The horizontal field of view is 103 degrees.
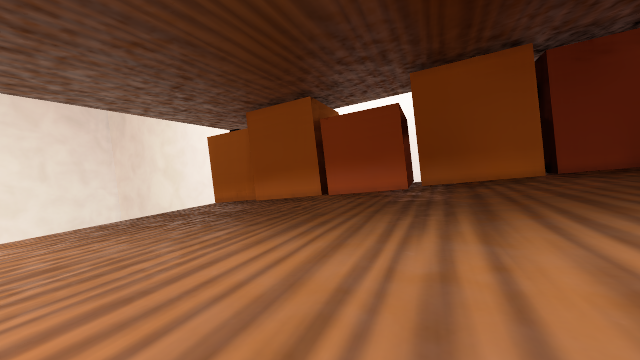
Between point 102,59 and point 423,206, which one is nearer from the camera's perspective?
point 423,206

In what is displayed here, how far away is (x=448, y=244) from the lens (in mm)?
263

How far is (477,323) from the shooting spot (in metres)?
0.13

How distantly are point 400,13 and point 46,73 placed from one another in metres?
0.88

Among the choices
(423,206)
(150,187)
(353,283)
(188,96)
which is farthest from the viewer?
(150,187)

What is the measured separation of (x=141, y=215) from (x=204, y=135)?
195.9 cm

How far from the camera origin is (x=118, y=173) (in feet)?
14.82

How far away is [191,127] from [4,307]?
3989mm

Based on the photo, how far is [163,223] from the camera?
2.405 feet

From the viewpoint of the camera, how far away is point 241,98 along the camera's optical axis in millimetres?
1008

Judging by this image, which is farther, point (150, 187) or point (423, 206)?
point (150, 187)

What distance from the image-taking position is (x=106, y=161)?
452.9cm

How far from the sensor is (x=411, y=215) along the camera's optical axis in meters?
0.43

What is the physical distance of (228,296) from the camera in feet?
0.66

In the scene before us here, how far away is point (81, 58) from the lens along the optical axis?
0.60 metres

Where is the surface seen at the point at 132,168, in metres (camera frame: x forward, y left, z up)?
(4.359, 3.187, 0.195)

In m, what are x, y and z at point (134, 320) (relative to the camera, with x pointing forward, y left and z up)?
(0.180, 0.130, -0.098)

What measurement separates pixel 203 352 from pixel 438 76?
3.147 ft

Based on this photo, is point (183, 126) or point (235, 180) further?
point (183, 126)

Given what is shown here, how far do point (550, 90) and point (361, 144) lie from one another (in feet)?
1.91

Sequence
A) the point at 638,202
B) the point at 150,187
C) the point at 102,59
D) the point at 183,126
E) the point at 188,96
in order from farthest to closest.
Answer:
1. the point at 150,187
2. the point at 183,126
3. the point at 188,96
4. the point at 102,59
5. the point at 638,202

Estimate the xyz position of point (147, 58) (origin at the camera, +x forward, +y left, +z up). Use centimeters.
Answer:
(63.1, 42.5, 29.9)

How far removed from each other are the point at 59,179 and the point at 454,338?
5.56 m
